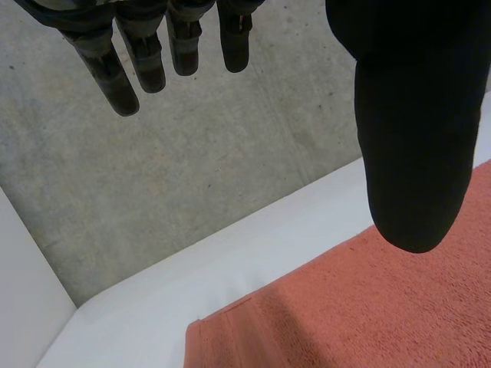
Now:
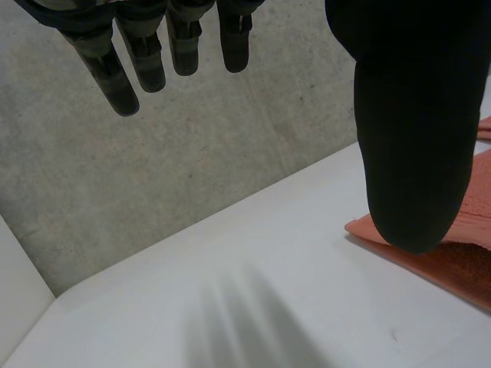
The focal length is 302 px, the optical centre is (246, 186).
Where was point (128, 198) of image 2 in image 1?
[148, 209]
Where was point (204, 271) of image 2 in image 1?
[228, 284]
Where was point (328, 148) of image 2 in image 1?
[348, 156]
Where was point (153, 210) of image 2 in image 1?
[172, 220]
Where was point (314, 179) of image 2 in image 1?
[336, 187]
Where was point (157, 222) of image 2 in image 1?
[176, 232]
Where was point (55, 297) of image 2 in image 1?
[77, 307]
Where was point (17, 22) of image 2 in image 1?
[43, 39]
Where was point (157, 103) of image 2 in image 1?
[176, 113]
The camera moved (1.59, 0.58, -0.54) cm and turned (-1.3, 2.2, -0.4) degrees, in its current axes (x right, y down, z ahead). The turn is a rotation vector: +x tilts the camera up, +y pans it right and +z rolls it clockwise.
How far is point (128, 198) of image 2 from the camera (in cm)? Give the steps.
In image 1: (148, 209)
Lens distortion: small
Without the rotation = (148, 209) rotated by (1.3, -2.2, 0.4) degrees = (135, 202)
Shift in x = 135 − 128 = 7 px, too small to triangulate
Depth ≈ 63.6 cm
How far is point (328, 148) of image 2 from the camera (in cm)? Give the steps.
In image 1: (348, 156)
Lens distortion: small
Without the rotation = (348, 156) rotated by (1.3, -2.2, 0.4) degrees = (336, 150)
Shift in x = 336 − 328 = 8 px, too small to triangulate
Depth ≈ 73.2 cm
